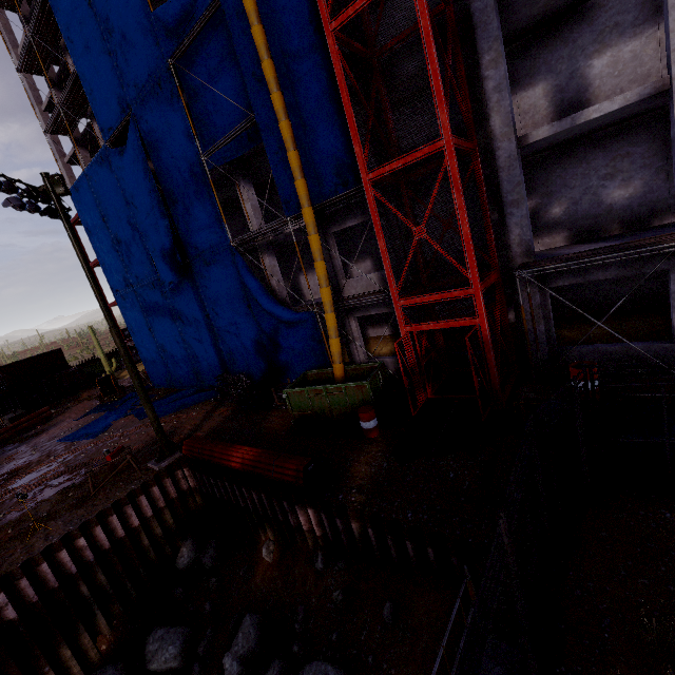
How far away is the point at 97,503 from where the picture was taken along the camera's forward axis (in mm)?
12227

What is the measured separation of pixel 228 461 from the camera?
37.6 feet

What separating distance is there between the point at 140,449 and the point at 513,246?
17859mm

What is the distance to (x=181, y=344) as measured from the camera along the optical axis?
22859 millimetres

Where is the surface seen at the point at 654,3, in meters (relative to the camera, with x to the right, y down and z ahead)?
(9.78, -10.30, 10.41)

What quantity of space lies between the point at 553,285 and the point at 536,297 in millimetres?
611

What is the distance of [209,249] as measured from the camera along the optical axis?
17.6 m

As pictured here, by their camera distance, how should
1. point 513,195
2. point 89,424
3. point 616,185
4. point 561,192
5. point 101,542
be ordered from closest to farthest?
point 513,195 → point 101,542 → point 616,185 → point 561,192 → point 89,424

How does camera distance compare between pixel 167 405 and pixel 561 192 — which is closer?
pixel 561 192

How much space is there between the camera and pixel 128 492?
12.4 m

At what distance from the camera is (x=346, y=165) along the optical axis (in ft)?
38.4

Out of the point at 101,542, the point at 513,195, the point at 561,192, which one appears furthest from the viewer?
the point at 561,192

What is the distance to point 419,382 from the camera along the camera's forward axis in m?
11.8

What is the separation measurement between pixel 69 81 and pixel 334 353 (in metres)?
23.4

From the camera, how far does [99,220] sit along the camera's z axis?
23.6m

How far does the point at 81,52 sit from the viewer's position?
18.1 metres

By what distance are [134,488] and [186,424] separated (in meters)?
5.21

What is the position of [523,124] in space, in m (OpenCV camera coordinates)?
(7.29, -8.32, 13.21)

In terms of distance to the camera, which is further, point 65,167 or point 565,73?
point 65,167

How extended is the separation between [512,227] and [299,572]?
12.6 meters

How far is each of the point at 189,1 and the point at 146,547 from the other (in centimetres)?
2087

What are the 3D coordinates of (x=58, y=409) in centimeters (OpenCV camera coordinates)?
(-2486, 644, 3008)

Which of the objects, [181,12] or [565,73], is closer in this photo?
[565,73]
